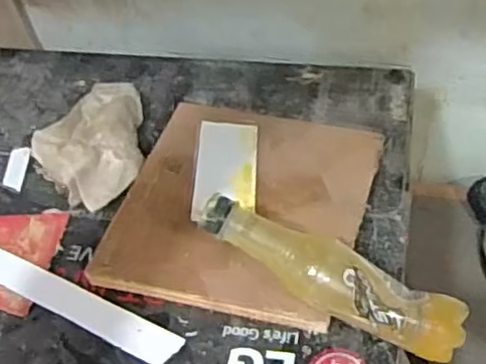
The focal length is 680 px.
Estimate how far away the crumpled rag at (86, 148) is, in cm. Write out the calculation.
Edges: (41, 175), (140, 96)
Physical span ≈ 12.4 cm
Span in the image = √((140 - 41)² + (175 - 96)²) = 127 px
Distance = focal length × physical span / span in the image = 680 × 12.4 / 127 = 66.4 cm
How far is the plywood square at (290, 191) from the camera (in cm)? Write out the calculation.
Edges: (130, 187), (357, 238)
Physical span ≈ 21.1 cm
Span in the image = √((357 - 130)² + (238 - 187)²) = 233 px
Distance = focal length × physical span / span in the image = 680 × 21.1 / 233 = 61.6 cm
